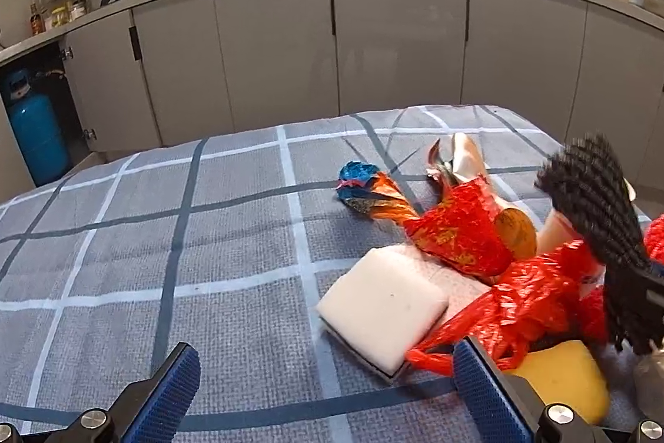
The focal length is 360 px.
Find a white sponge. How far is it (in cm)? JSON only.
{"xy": [384, 311], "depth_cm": 18.7}
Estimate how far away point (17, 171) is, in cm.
109.0
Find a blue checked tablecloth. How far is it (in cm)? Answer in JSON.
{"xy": [210, 273], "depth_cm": 26.4}
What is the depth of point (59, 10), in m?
1.152
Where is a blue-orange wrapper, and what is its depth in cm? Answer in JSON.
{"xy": [369, 196], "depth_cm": 27.9}
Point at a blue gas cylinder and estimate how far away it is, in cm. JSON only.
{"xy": [33, 131], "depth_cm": 121.5}
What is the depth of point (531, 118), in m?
1.066
